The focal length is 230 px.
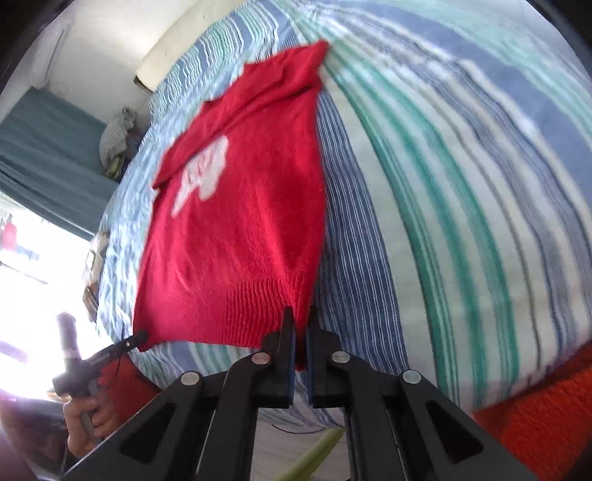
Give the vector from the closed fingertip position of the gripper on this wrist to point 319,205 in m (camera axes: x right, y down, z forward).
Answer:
(0.012, -0.068, 0.013)

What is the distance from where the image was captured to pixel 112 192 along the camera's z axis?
148.8cm

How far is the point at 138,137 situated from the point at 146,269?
236.4 cm

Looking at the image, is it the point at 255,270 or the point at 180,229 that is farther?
the point at 180,229

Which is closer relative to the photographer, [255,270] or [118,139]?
[255,270]

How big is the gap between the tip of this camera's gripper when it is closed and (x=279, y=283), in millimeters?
26

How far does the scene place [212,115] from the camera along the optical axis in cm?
31.3

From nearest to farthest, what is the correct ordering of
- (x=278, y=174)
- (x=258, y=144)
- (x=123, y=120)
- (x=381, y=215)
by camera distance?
(x=381, y=215), (x=278, y=174), (x=258, y=144), (x=123, y=120)

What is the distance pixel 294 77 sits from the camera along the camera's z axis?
210mm

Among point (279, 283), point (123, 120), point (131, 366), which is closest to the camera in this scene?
point (279, 283)

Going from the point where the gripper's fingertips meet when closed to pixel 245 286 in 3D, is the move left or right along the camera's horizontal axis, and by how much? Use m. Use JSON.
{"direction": "left", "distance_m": 0.039}

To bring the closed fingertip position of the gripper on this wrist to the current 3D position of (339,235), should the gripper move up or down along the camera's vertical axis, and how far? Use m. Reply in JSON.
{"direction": "up", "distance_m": 0.048}

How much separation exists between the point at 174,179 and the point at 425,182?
37.0 cm

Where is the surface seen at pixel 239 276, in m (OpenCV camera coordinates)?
(-0.044, 0.016, 0.167)

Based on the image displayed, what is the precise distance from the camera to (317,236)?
0.438ft

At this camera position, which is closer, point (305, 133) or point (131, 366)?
point (305, 133)

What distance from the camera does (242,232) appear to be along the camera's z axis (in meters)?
0.178

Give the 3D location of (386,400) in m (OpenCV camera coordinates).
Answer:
(0.030, 0.049, 0.061)

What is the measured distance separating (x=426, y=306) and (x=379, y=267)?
0.104 feet

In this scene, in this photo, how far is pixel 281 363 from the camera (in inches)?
3.05

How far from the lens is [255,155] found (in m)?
0.199

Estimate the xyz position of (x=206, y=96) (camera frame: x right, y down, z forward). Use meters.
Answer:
(-0.237, -0.410, 0.453)

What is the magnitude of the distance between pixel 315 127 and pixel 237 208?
3.79 inches

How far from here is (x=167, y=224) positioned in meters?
0.280

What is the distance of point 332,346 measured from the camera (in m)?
0.086

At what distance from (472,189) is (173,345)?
30.0 centimetres

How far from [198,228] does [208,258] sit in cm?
4.2
